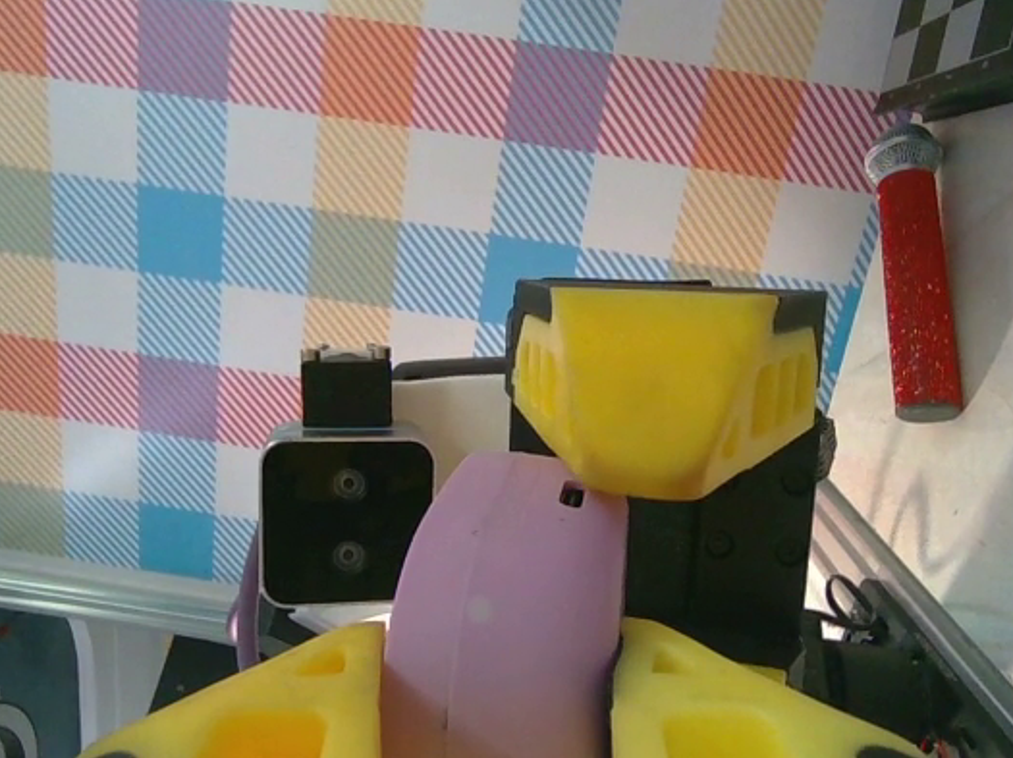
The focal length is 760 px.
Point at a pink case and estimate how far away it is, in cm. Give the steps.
Location: (510, 596)
Edge pixels: (388, 637), (613, 655)
Span in the image = √((613 − 388)² + (655 − 637)²) = 226 px
Real span ≈ 2.4 cm
Depth = focal length × real span ÷ span in the image = 760 × 2.4 ÷ 226 = 8.1 cm
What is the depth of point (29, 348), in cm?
80.2
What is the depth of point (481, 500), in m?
0.092
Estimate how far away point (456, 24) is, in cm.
68.0
